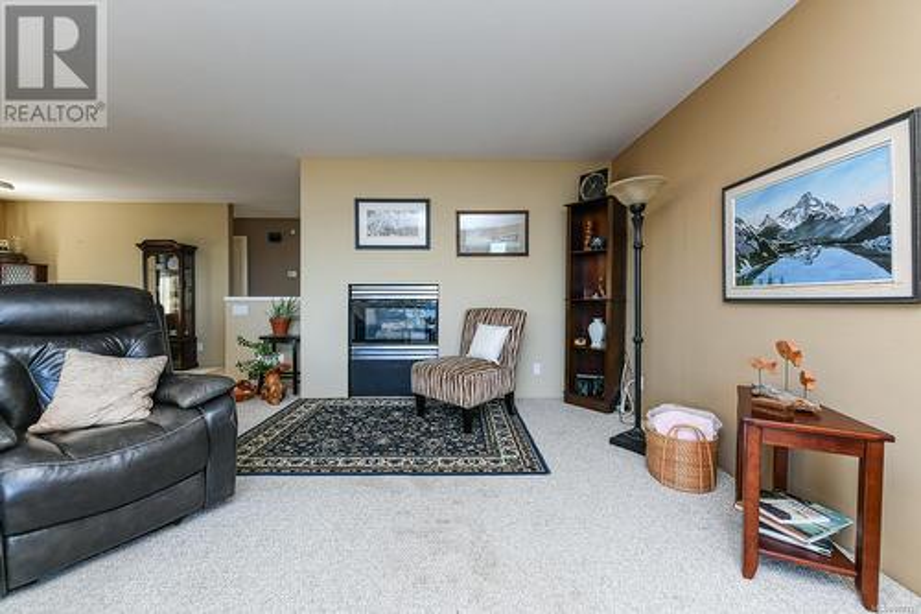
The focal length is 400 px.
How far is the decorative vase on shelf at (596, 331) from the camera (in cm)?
371.5
